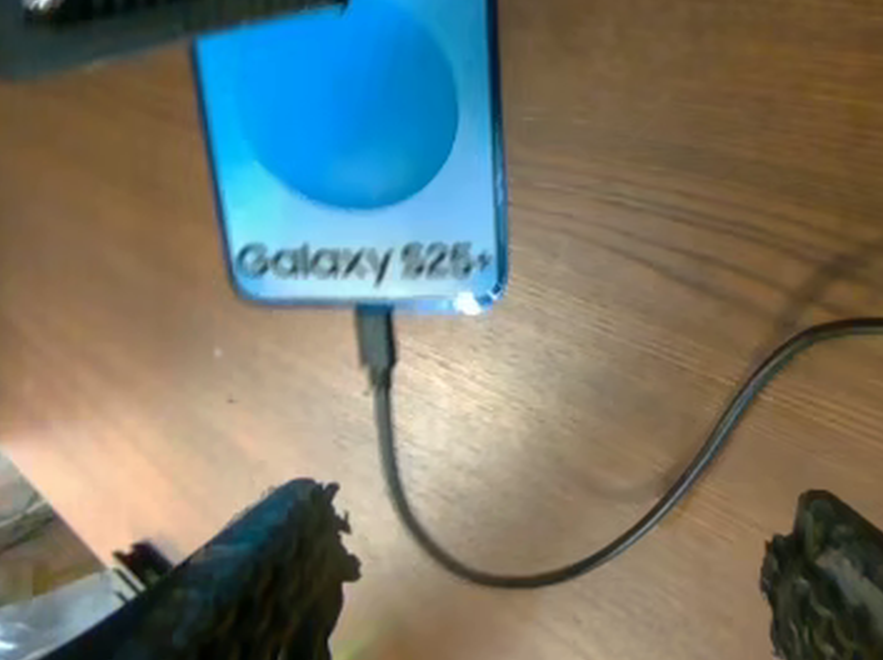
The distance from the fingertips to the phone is 140 mm.
